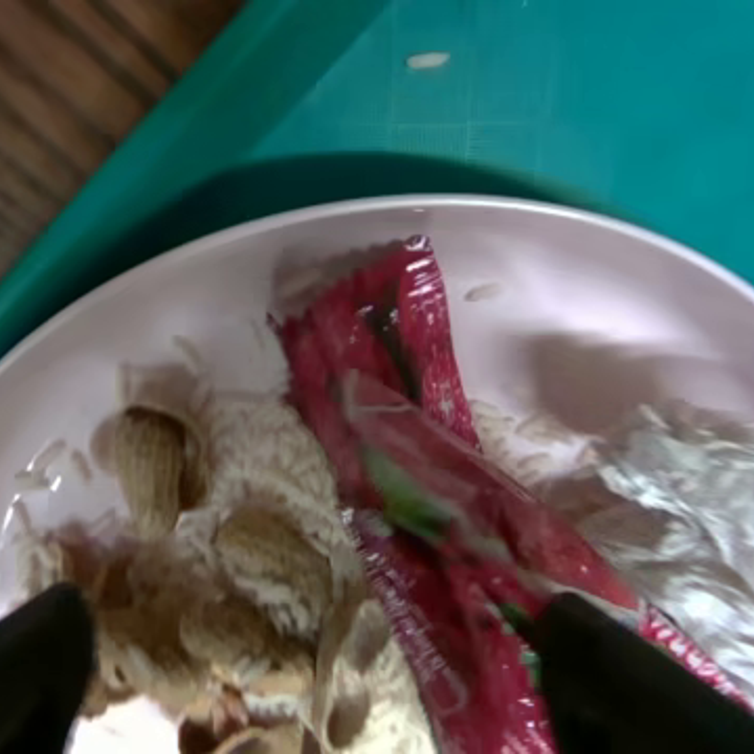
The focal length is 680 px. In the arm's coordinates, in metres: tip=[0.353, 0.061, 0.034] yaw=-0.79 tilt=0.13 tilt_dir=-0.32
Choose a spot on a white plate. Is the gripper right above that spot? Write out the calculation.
White plate: pixel (621, 325)
Going straight down, the gripper lands at: (296, 504)
Gap right in the picture ≈ 0.056 m
Gap up in the picture ≈ 0.031 m
Picture right, in the arm's axes = (cos(yaw), sin(yaw)) = (cos(-0.79), sin(-0.79)) = (0.704, -0.710)
Picture up, in the arm's axes = (-sin(yaw), cos(yaw)) = (0.710, 0.704)
Move = gap right × picture right + gap up × picture up = 0.056 × (0.704, -0.710) + 0.031 × (0.710, 0.704) = (0.061, -0.018) m
Target = tip + move = (0.353, 0.061) + (0.061, -0.018) = (0.414, 0.043) m
Length of the move = √(0.061² + (-0.018)²) = 0.064 m
Lined up (within 0.02 m)? 0.064 ≥ 0.02, so no
